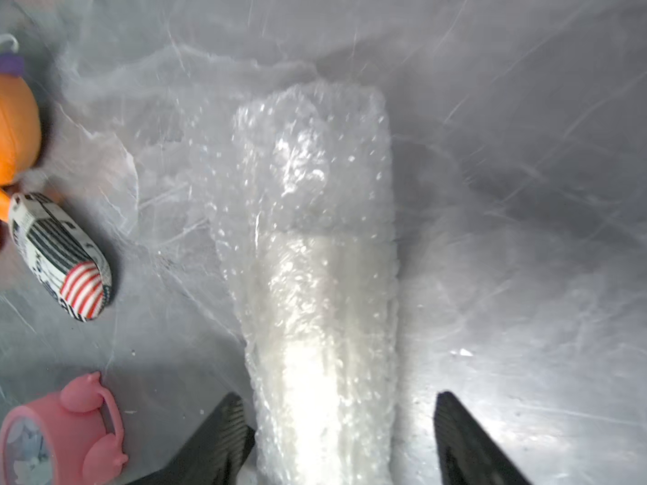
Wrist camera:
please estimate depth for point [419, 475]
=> Around 18.8 cm
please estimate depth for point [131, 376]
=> Around 29.8 cm
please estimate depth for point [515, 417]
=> Around 16.8 cm
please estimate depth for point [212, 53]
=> Around 25.5 cm
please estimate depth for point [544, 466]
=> Around 16.3 cm
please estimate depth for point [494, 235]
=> Around 17.0 cm
